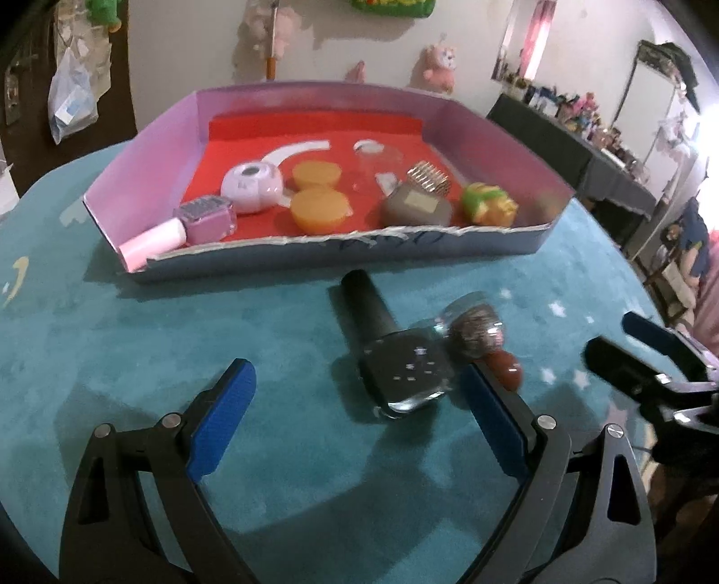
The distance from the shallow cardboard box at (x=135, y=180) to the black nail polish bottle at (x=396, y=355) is 189 mm.
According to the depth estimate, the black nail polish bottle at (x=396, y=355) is 113 mm from the camera.
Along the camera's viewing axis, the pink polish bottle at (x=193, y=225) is 135 mm out.
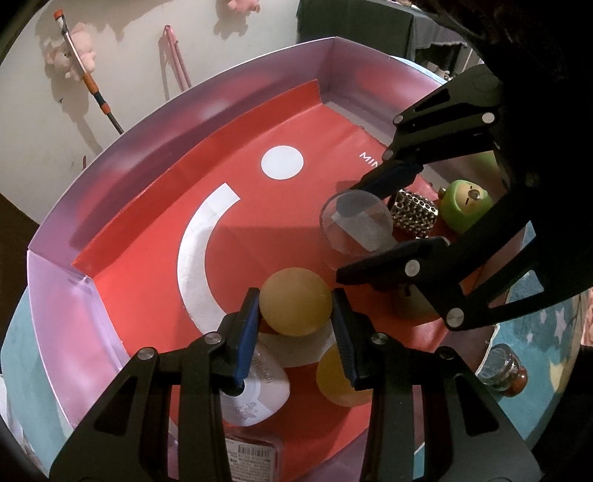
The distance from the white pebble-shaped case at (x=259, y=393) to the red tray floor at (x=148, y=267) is 112 mm.
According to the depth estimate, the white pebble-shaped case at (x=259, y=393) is 88 mm from the camera.
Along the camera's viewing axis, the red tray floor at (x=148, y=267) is 136 mm out.
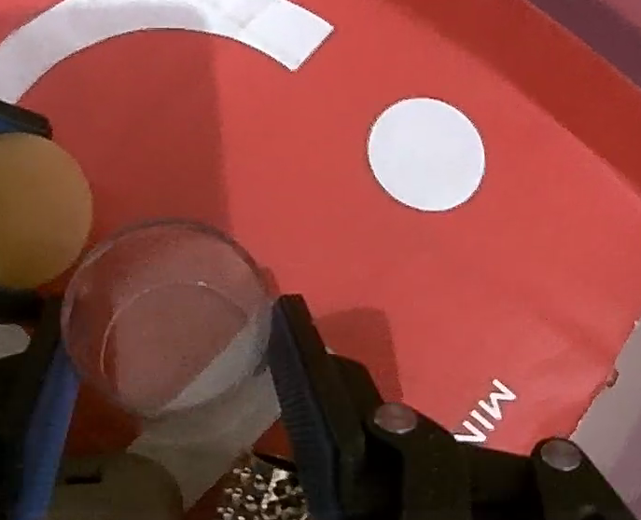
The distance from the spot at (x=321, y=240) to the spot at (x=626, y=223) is 89 mm.
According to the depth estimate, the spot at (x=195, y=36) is 151 mm from the camera.
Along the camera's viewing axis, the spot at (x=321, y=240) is 141 mm out.
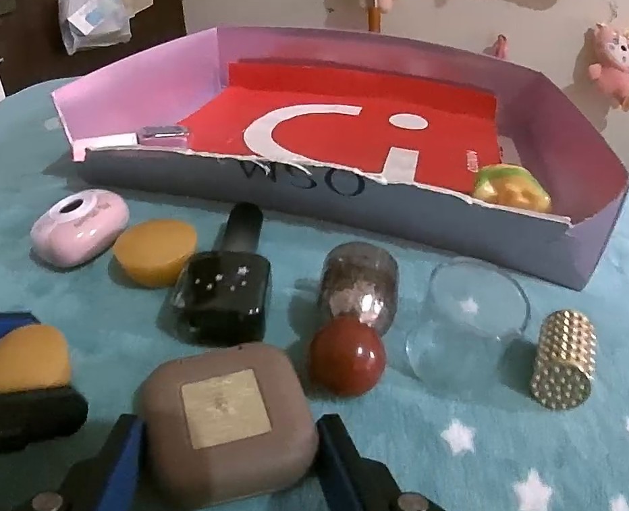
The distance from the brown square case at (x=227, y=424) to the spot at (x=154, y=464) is 23 mm.
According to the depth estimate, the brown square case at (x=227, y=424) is 103 mm from the camera.
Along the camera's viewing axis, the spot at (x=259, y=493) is 97 mm out.
